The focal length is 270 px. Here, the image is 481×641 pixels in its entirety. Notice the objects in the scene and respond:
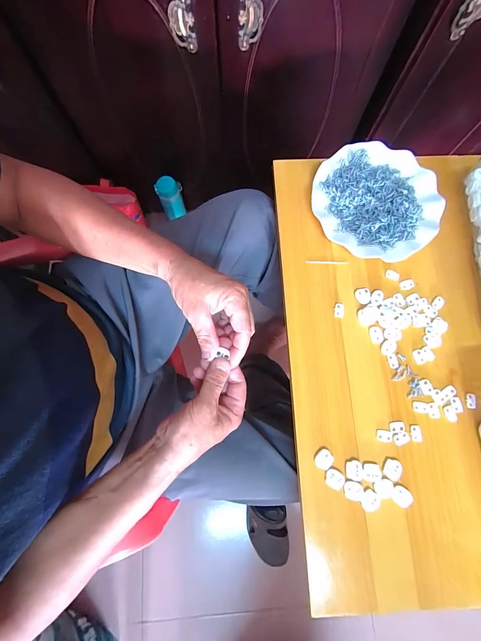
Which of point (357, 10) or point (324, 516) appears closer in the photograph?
point (324, 516)

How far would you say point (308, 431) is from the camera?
1.169 ft

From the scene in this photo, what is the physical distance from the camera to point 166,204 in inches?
29.49

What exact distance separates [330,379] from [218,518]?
0.911m

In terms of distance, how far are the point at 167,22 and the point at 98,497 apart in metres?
0.703

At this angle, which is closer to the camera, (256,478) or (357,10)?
(256,478)

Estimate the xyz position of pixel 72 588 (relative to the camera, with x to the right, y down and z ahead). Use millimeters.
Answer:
(-162, 258, 264)

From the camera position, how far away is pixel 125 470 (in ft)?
0.968

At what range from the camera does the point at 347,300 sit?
38.4 cm

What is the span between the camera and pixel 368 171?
0.412 meters

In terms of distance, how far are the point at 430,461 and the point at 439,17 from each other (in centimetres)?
69.7

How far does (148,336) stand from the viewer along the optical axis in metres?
0.450

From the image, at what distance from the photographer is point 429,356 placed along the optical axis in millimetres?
366

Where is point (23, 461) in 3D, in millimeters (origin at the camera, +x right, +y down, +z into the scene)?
(-180, 117, 227)

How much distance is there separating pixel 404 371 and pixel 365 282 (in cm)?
13.1

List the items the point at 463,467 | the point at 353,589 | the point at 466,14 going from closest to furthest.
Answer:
the point at 353,589
the point at 463,467
the point at 466,14

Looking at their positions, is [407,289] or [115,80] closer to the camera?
[407,289]

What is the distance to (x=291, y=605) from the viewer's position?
0.710 metres

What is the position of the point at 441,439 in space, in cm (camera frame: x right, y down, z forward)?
(25.2, 14.9, 34.3)

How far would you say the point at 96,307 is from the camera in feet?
1.343

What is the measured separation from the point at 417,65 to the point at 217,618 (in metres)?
1.334

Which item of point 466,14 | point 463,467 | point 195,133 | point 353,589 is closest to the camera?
point 353,589

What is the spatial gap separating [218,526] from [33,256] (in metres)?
1.018
